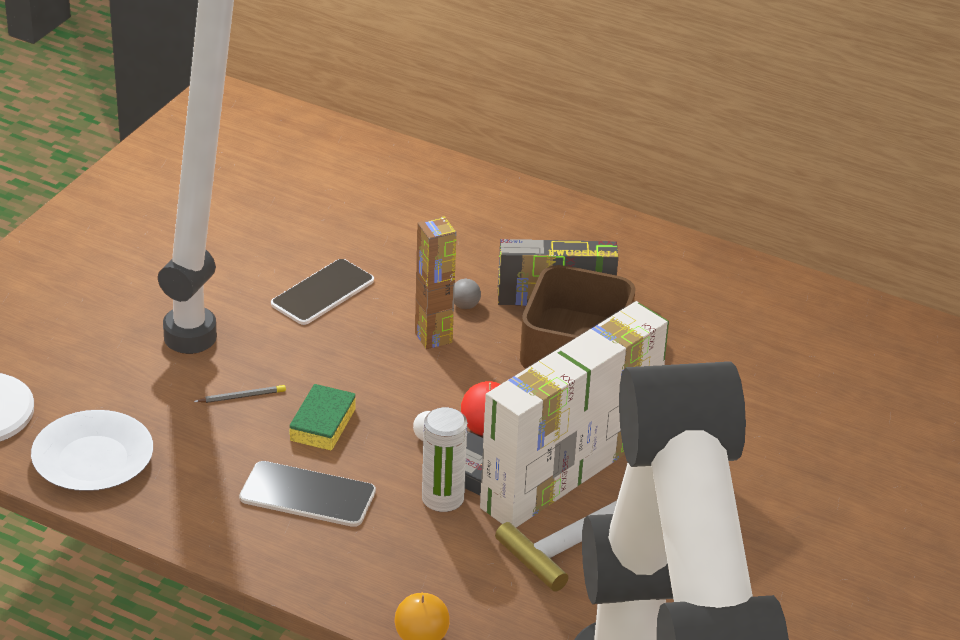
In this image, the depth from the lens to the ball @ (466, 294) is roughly three hundred ten centimetres.
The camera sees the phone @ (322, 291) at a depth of three hundred fourteen centimetres.
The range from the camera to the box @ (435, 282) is two hundred ninety-nine centimetres.
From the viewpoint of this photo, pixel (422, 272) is two hundred ninety-nine centimetres away.
